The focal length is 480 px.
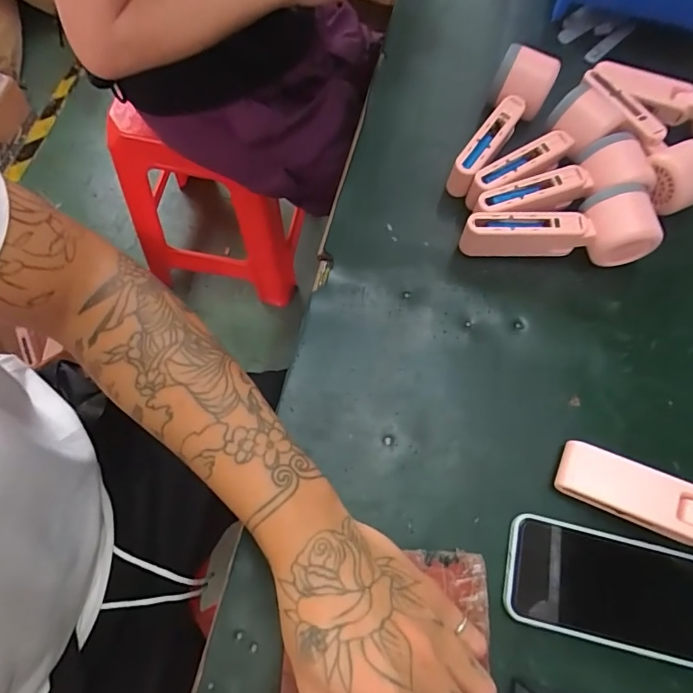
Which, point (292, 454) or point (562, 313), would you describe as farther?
point (562, 313)

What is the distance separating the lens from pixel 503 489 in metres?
0.38

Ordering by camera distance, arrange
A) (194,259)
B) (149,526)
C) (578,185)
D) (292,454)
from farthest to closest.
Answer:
(194,259) → (149,526) → (578,185) → (292,454)

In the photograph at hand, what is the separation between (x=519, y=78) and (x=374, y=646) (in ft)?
1.56

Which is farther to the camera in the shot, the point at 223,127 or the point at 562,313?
the point at 223,127

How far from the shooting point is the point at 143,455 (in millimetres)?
483

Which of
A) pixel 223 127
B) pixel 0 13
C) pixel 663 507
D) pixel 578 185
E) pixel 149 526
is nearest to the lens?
pixel 663 507

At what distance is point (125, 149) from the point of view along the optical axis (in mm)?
818

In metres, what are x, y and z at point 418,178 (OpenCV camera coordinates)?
(0.072, -0.168, 0.482)

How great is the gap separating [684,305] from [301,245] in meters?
0.79

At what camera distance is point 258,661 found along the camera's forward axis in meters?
0.33

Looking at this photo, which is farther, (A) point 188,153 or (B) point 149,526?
(A) point 188,153

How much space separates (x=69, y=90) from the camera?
4.339ft

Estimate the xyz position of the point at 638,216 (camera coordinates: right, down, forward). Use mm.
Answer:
(244, -109, 401)

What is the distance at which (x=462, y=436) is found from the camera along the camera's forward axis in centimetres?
39.6

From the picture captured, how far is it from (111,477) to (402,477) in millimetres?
291

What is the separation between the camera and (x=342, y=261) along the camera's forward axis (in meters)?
0.45

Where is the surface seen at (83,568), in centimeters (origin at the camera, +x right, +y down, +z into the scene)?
(-22.6, 19.1, 41.5)

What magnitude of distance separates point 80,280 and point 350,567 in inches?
9.80

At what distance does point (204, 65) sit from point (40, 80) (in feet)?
3.38

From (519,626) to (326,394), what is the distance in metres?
0.23

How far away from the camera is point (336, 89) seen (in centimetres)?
72.3

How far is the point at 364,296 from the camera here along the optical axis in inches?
17.07
